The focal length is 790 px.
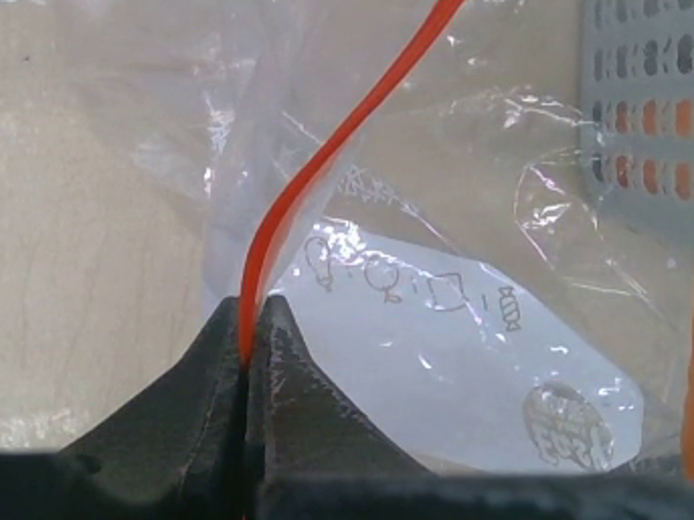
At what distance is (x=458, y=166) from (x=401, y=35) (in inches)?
2.55

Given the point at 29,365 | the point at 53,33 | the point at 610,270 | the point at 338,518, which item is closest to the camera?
the point at 338,518

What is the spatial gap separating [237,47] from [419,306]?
14.1 centimetres

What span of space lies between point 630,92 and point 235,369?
254 millimetres

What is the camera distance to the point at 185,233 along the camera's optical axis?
13.54 inches

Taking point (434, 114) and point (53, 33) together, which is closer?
point (53, 33)

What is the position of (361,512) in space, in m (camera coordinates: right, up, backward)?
(0.001, -0.010, -0.033)

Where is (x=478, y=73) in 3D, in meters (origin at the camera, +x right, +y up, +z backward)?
(0.059, 0.085, -0.355)

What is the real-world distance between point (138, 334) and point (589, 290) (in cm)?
20.7

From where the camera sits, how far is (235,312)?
0.13 metres

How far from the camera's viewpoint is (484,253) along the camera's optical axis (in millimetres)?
366

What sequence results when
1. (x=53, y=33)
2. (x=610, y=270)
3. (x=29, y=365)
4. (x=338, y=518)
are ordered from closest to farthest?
(x=338, y=518)
(x=53, y=33)
(x=29, y=365)
(x=610, y=270)

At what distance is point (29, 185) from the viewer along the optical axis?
32.7 cm

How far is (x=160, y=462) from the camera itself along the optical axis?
7.5cm

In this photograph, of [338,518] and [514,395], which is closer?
[338,518]

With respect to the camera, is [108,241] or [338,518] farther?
[108,241]

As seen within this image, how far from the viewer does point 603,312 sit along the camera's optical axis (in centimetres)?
37.9

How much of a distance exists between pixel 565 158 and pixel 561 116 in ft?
0.06

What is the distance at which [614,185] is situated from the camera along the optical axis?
0.34 m

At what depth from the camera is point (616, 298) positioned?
377 millimetres

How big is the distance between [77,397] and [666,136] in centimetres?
26.4

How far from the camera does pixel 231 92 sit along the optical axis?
1.099ft

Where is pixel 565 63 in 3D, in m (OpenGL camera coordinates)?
(0.099, 0.089, -0.355)
